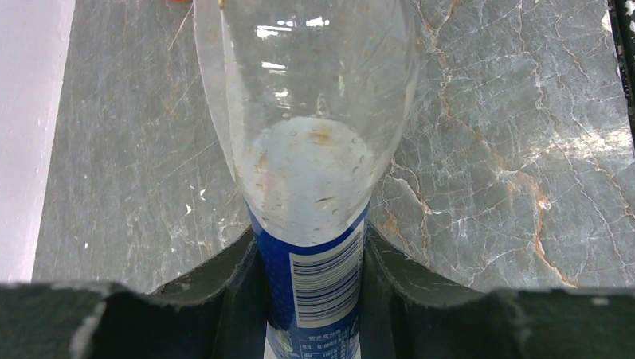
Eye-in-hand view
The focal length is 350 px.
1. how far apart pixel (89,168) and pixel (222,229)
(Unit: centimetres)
28.2 centimetres.
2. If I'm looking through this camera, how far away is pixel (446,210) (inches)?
8.7 inches.
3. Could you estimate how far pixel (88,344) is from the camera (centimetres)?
3.2 centimetres.
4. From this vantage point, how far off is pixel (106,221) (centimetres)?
43.3 centimetres.
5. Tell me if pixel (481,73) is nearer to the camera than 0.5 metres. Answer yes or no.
Yes.
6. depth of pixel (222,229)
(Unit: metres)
0.322 metres.
